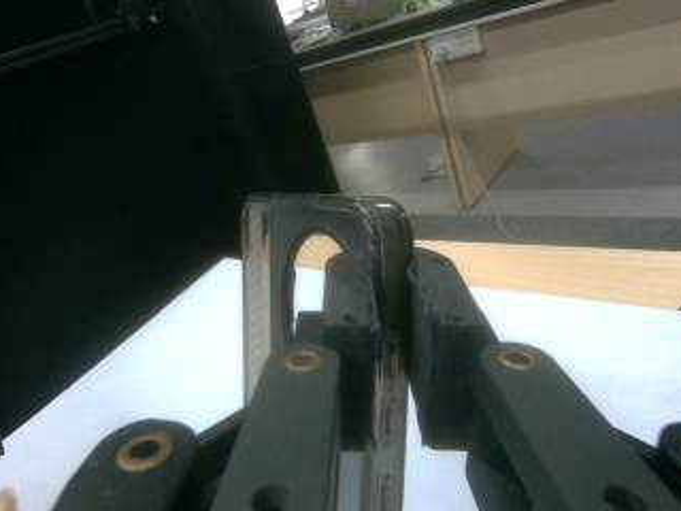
Please identify which of the point at (307, 182) and the thin case near (269, 256) is nearest the camera.
[a] the point at (307, 182)
[b] the thin case near (269, 256)
b
Please identify which of the point at (22, 52) and the point at (162, 171) is nearest the camera.
[a] the point at (162, 171)
[b] the point at (22, 52)
b
How far off is the point at (139, 237) from whoever took this picture?
[a] 4.4 feet
[b] 1.2 feet
[c] 8.1 feet
[d] 2.3 feet
a
